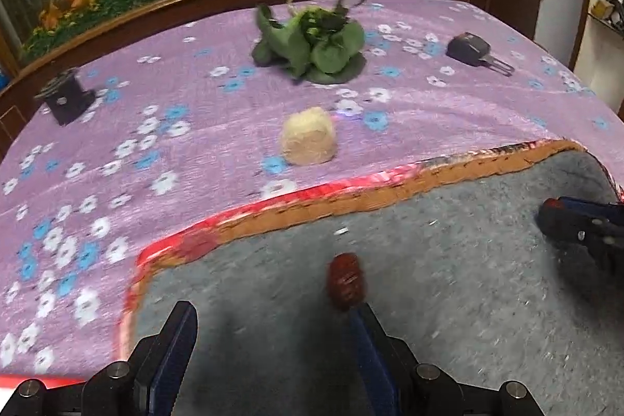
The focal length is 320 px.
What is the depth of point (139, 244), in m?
0.205
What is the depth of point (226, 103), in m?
0.292
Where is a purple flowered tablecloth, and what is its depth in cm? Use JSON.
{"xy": [182, 118], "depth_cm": 29.1}
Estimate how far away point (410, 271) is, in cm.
15.7
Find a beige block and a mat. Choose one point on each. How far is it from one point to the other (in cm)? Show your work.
Beige block: at (309, 137), depth ≈ 20.1 cm
Mat: at (456, 310), depth ≈ 14.1 cm
Offset in the image plane ≈ 12.4 cm
Depth offset = 20.1 - 14.1 = 6.0 cm
Total distance = √(offset in the image plane² + depth offset²) = √(12.4² + 6.0²) = 13.8 cm
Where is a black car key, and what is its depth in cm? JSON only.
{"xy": [472, 49], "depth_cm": 27.2}
